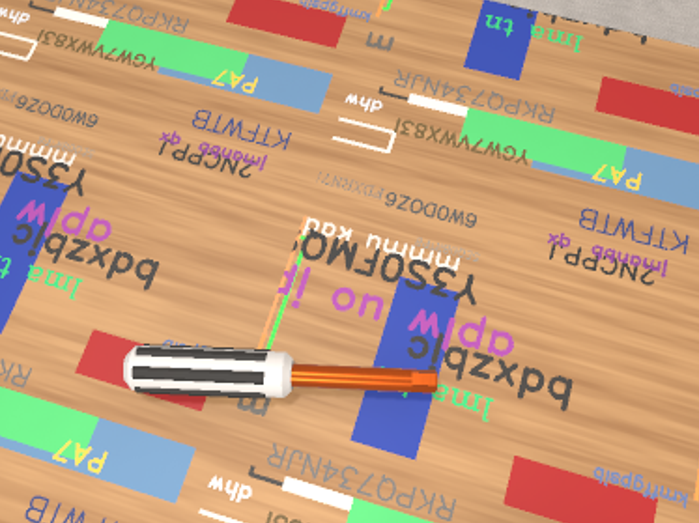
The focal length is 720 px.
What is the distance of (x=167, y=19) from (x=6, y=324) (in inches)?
6.55

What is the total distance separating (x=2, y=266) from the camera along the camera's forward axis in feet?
1.05

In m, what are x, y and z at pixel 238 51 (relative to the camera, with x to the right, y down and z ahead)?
(-0.054, -0.102, 0.355)

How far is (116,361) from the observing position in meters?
0.30

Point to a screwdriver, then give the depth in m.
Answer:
[255,374], 0.278 m

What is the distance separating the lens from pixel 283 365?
28.0 cm

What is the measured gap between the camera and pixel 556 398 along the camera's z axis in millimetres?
289

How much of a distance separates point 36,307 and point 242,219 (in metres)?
0.10

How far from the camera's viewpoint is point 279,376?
278mm

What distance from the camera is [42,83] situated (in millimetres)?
353

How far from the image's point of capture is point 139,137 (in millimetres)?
340

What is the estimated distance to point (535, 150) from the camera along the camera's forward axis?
329 mm

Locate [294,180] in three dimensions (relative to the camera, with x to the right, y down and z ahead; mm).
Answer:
(-25, -37, 329)
